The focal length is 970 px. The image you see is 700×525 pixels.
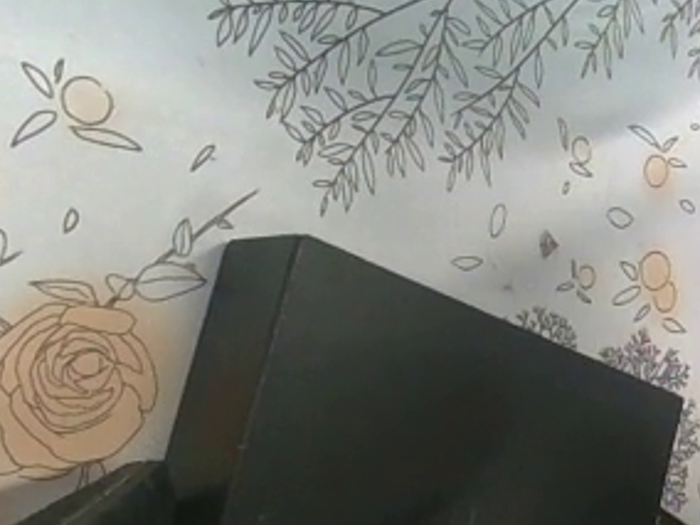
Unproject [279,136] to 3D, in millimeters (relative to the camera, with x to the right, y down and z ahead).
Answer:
(-12, -22, 176)

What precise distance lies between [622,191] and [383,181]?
0.225 feet

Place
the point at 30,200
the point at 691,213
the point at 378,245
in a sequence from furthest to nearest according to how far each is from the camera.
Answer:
1. the point at 691,213
2. the point at 378,245
3. the point at 30,200

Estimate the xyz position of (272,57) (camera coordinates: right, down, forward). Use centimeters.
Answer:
(-1.3, -3.5, 17.6)

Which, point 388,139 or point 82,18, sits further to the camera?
point 388,139

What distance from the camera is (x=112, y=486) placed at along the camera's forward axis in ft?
0.436

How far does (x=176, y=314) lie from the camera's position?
0.164m

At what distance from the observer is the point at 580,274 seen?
217 millimetres

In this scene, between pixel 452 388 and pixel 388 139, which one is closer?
pixel 452 388

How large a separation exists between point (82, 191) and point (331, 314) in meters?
0.045

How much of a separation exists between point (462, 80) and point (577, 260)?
0.049 metres

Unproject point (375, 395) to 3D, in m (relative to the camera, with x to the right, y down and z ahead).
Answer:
(0.004, 0.020, 0.147)

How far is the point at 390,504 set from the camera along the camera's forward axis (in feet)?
0.480

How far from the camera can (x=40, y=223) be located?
0.502ft

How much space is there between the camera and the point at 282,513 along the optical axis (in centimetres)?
13.6

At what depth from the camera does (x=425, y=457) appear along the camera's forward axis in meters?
0.151

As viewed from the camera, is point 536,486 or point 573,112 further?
point 573,112

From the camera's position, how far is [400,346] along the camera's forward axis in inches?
5.92

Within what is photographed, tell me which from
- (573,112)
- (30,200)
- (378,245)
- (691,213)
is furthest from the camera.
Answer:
(691,213)

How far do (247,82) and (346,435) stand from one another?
0.066m

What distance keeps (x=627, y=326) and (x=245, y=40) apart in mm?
112

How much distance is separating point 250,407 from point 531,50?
112 mm

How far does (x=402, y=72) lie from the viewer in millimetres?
191
